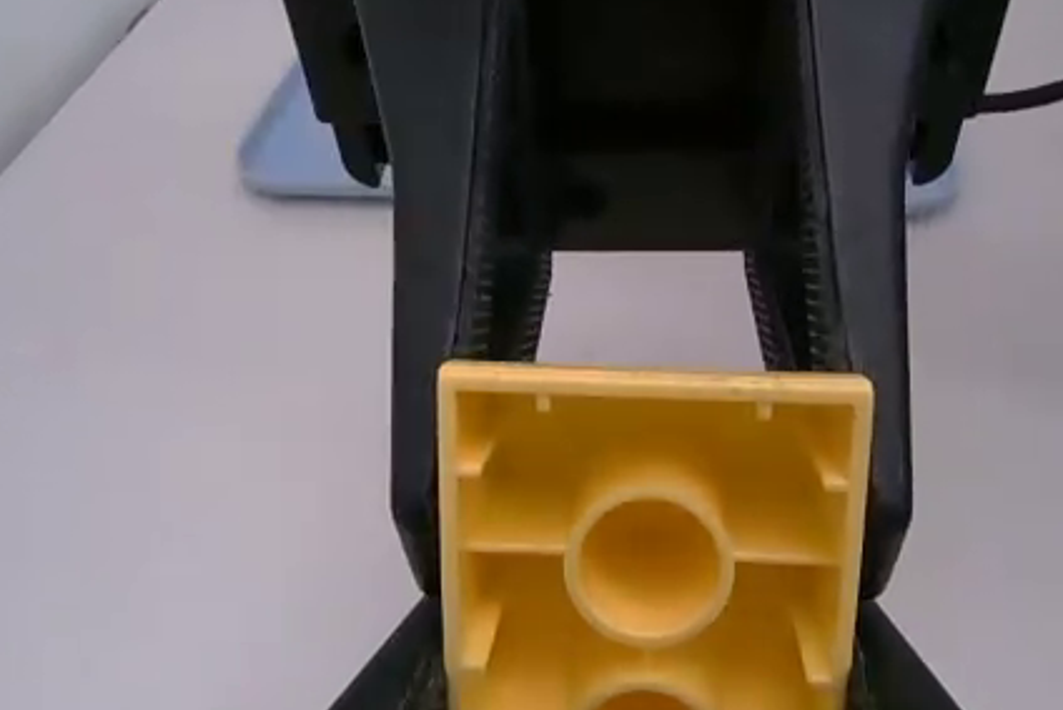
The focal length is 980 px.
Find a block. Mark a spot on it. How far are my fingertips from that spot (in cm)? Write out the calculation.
Where the fingertips would meet: pixel (628, 646), depth ≈ 9.5 cm
Block: pixel (650, 643), depth ≈ 7.6 cm
Ahead = object depth - fingertip depth = 7.6 - 9.5 = -1.9 cm
Right of the fingertips ≈ 0.2 cm
Down from the fingertips ≈ -0.7 cm
Distance = √(ahead² + right² + down²) = √((-1.9)² + 0.2² + (-0.7)²) = 2.0 cm
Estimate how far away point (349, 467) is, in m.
0.390
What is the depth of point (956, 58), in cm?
13.9
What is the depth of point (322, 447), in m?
0.398
